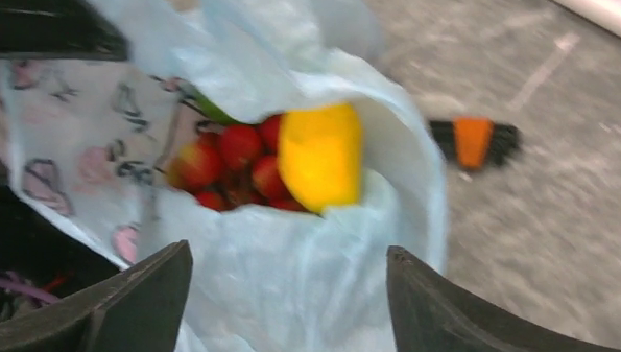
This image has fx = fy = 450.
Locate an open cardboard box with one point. No open cardboard box visible
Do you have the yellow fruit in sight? Yes
